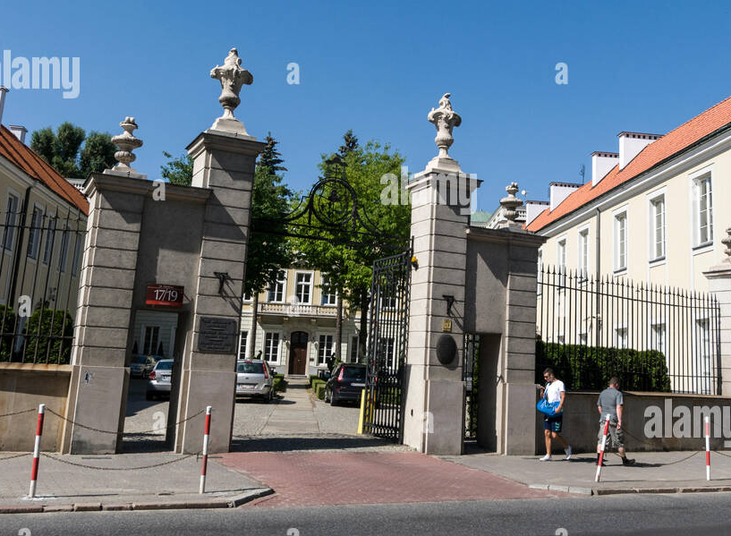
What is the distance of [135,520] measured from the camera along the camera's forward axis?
8.51 metres

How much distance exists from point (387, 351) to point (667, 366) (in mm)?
8248

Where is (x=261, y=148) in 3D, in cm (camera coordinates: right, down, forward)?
(-206, -240, 1486)

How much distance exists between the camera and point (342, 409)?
28559mm

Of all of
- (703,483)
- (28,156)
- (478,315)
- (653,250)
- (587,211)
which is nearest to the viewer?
(703,483)

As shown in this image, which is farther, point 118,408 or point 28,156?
point 28,156

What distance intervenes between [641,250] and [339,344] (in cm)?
2472

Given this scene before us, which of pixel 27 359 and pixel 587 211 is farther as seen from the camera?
pixel 587 211

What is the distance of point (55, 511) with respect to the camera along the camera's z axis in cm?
887

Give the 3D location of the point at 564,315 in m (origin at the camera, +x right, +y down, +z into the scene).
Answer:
(8.49, 2.03, 31.03)

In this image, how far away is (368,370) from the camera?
17.4m

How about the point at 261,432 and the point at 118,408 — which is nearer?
the point at 118,408

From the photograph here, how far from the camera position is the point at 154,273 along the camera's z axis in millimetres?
13901

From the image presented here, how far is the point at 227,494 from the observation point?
10030 mm

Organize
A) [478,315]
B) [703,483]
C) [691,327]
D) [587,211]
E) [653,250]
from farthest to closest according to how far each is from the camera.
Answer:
1. [587,211]
2. [653,250]
3. [691,327]
4. [478,315]
5. [703,483]

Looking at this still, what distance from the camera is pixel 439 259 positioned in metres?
15.5

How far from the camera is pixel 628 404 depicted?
1719cm

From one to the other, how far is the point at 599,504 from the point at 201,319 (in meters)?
7.66

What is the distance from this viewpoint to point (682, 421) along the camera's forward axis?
17888 mm

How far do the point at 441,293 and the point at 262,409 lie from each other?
43.2ft

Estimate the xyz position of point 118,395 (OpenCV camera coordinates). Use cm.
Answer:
(-426, 219, 1336)

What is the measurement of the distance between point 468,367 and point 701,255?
9311 millimetres

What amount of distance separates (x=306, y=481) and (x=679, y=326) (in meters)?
12.7
